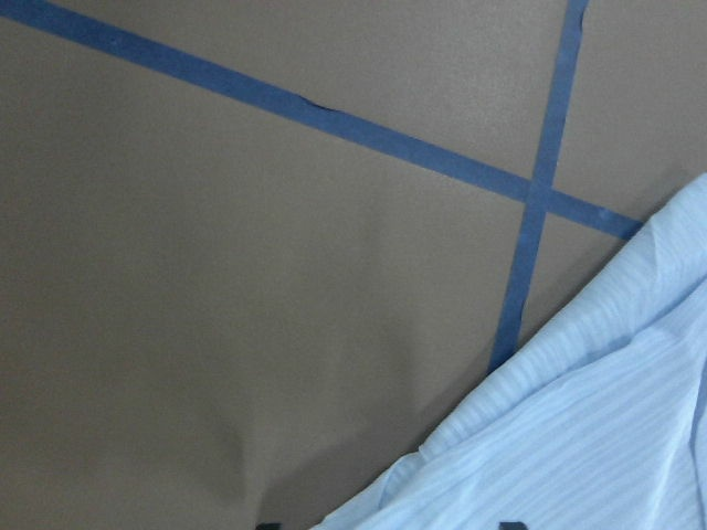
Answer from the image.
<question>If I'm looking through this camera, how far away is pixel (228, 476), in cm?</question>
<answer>16.7 centimeters</answer>
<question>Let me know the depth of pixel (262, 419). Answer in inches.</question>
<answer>6.7 inches</answer>
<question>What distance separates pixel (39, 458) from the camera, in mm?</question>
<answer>154 millimeters</answer>
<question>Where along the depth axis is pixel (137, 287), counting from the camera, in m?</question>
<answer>0.164 meters</answer>
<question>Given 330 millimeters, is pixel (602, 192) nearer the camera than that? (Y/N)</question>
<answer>Y</answer>
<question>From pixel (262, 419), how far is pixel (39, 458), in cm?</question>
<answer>6.7 centimeters</answer>
